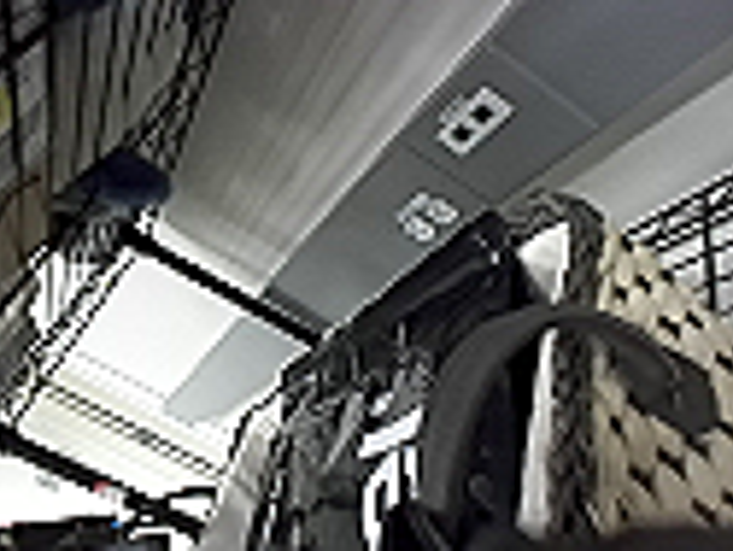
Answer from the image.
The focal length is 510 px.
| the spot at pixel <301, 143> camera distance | 602 mm. |
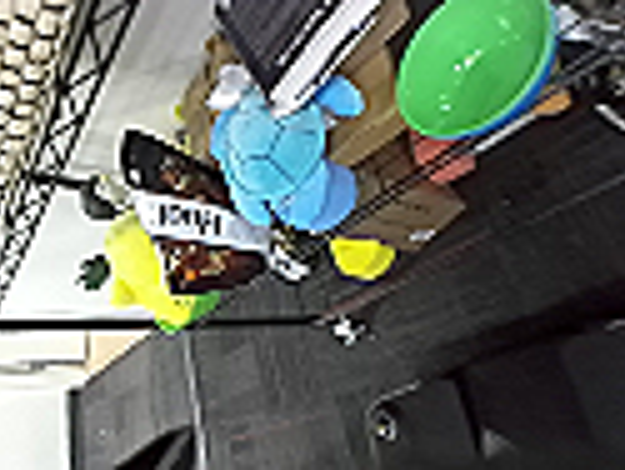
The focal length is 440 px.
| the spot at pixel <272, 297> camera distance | 1654 mm. |
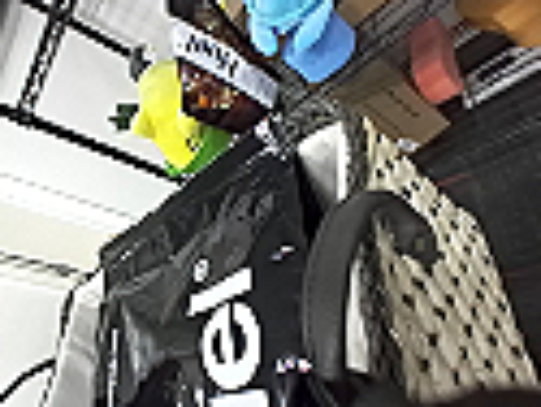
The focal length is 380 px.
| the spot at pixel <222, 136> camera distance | 855 mm. |
